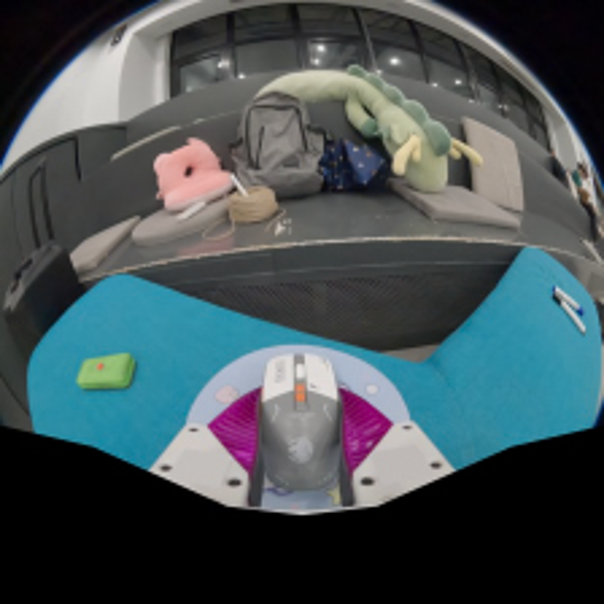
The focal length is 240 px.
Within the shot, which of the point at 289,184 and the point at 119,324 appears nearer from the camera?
the point at 119,324

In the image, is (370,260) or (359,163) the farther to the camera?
(359,163)

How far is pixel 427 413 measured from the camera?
7.03 inches

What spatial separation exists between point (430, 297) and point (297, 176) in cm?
55.9

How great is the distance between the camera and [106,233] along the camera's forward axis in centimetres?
78.4

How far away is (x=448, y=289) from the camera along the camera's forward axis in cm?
55.3

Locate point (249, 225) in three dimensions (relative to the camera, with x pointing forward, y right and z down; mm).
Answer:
(620, -146, -210)

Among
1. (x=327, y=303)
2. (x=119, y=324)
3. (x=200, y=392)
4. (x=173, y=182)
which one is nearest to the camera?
(x=200, y=392)

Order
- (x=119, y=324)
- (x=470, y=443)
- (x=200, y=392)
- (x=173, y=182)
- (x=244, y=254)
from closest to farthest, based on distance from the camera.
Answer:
(x=470, y=443), (x=200, y=392), (x=119, y=324), (x=244, y=254), (x=173, y=182)

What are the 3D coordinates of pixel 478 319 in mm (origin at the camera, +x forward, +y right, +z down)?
(269, 254, 27)

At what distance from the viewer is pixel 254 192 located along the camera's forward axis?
24.59 inches

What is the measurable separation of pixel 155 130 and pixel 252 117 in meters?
1.087

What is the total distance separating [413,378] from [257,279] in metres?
0.400

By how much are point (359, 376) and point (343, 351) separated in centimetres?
4.4

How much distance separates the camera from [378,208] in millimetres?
658

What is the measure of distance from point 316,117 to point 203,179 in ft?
1.696

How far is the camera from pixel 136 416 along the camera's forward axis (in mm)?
187

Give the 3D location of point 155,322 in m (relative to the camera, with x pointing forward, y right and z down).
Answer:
(0.318, -0.231, 0.033)

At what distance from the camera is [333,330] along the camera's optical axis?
62.3 centimetres

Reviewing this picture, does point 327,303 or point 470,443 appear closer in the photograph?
point 470,443

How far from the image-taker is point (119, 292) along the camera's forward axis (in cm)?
40.2

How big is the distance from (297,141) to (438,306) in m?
0.707

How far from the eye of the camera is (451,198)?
0.674m
